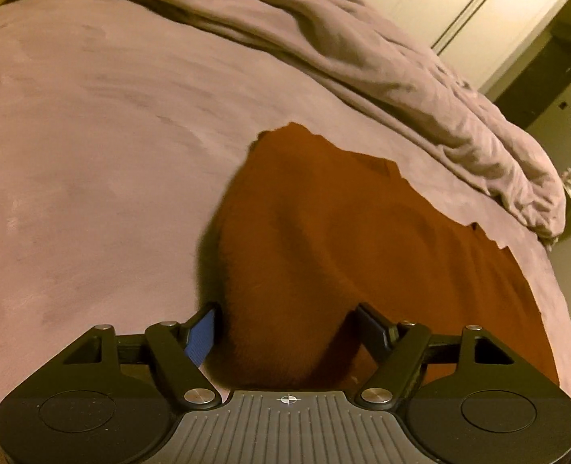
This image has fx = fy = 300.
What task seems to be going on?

Handling or picking up a cloth

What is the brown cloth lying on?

A pinkish-beige fabric surface

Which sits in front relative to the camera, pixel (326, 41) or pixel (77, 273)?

Pixel (77, 273) is in front.

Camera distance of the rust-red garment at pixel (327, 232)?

I'd say 18.8 centimeters.

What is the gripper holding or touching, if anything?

The gripper's fingers are at the near edge of the rust-brown cloth and appear to be touching it.

